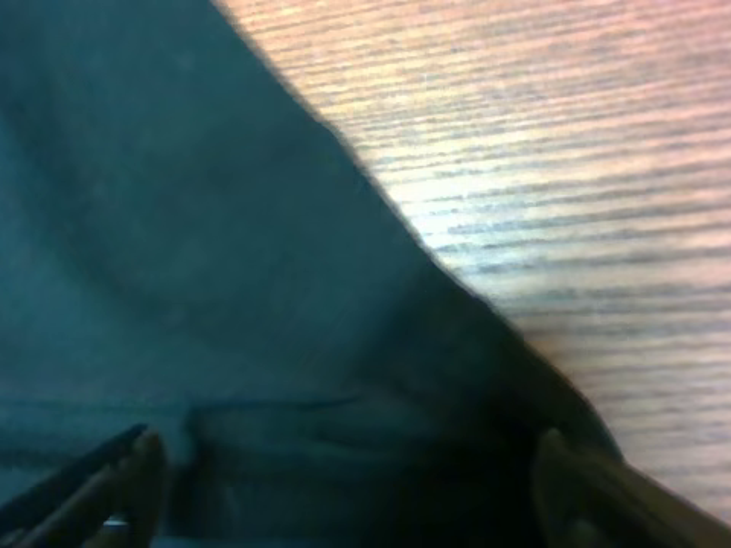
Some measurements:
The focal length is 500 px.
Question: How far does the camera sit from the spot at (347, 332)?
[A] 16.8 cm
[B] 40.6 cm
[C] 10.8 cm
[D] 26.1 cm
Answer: [C]

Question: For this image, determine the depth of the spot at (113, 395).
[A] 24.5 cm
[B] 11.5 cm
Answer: [B]

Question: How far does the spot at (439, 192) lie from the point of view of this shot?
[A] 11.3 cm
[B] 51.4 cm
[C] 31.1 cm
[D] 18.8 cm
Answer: [A]

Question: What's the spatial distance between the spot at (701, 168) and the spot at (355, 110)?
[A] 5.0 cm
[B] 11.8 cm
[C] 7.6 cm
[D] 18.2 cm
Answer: [C]

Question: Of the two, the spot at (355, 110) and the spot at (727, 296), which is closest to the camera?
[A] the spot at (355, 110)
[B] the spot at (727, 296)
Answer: [B]

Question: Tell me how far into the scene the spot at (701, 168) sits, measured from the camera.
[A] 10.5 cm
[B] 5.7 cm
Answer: [A]

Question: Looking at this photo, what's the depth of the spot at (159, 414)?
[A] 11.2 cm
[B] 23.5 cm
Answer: [A]

